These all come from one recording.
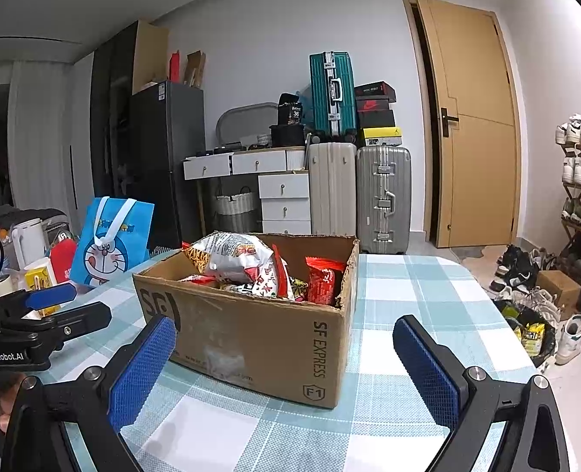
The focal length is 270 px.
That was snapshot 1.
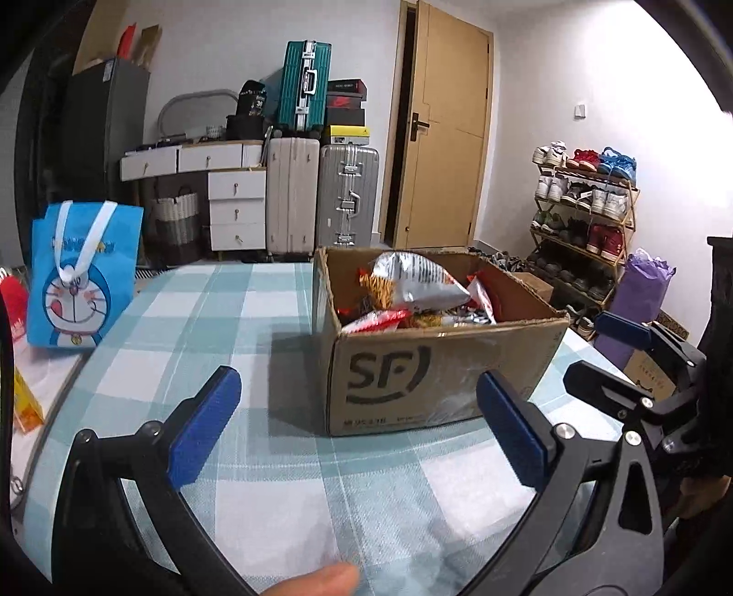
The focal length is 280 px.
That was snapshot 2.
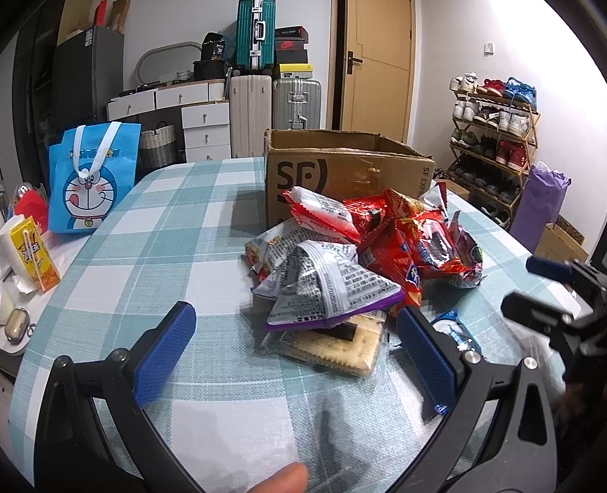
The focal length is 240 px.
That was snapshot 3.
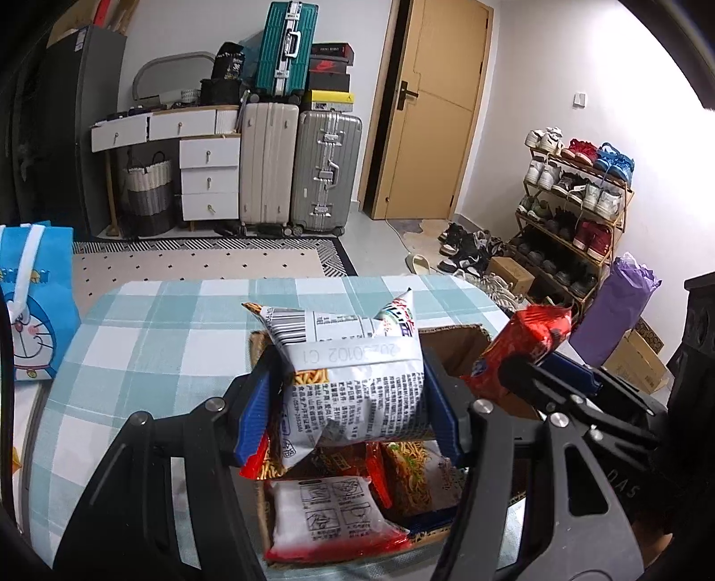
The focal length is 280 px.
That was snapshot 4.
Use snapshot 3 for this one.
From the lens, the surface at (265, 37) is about 1.81 m away.
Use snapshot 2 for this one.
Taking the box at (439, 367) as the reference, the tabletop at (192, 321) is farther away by 0.18 m.
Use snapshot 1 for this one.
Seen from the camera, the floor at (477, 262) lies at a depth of 1.71 m.
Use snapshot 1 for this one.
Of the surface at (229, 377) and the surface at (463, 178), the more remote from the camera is the surface at (463, 178).
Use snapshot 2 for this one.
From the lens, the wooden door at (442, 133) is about 2.65 m away.
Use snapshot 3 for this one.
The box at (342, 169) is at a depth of 0.32 m.
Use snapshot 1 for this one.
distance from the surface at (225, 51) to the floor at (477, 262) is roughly 3.20 m
